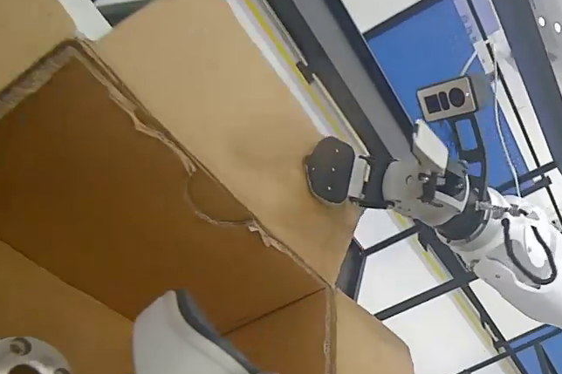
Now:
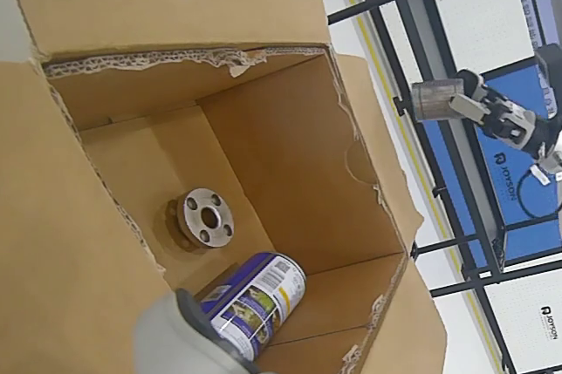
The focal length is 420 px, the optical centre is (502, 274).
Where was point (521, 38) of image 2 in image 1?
out of view
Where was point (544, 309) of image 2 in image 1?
hidden
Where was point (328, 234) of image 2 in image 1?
out of view
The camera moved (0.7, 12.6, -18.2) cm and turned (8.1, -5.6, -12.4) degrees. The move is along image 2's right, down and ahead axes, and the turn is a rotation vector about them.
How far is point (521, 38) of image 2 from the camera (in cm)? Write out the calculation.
Match in image 1: out of view, so can't triangulate
Depth ~ 274.7 cm
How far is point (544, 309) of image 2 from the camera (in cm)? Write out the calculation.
Match in image 1: hidden, so can't triangulate
Depth ~ 359.6 cm
